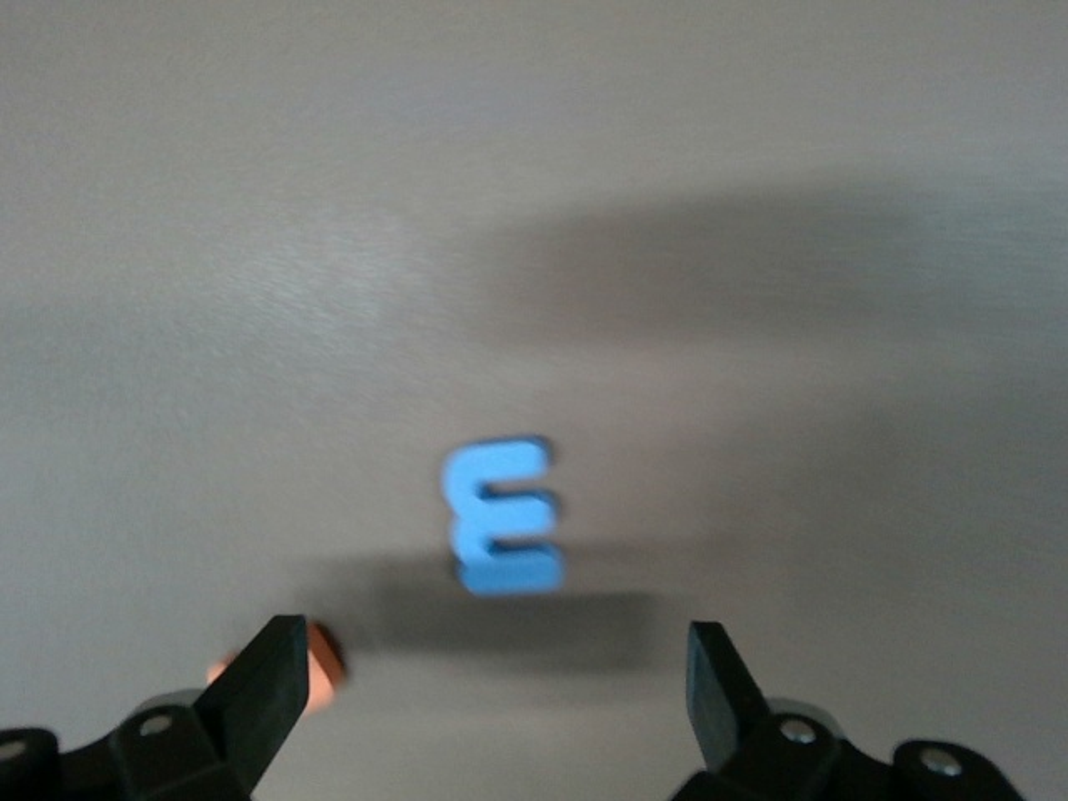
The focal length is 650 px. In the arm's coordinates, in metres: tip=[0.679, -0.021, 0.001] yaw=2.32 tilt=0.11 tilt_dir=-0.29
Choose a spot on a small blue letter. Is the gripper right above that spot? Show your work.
Small blue letter: pixel (494, 568)
Going straight down, the gripper lands at: (504, 633)
Gap right in the image ≈ -0.001 m
Gap up in the image ≈ 0.023 m
Image right, in the arm's axes = (cos(yaw), sin(yaw)) = (cos(2.32), sin(2.32)) = (-0.681, 0.732)
Image up, in the arm's axes = (-sin(yaw), cos(yaw)) = (-0.732, -0.681)
Move = gap right × image right + gap up × image up = -0.001 × (-0.681, 0.732) + 0.023 × (-0.732, -0.681) = (-0.016, -0.016) m
New position = tip + move = (0.679, -0.021) + (-0.016, -0.016) = (0.663, -0.037) m
Distance to move = √((-0.016)² + (-0.016)²) = 0.023 m
Lined up (within 0.02 m)? 0.023 ≥ 0.02, so no
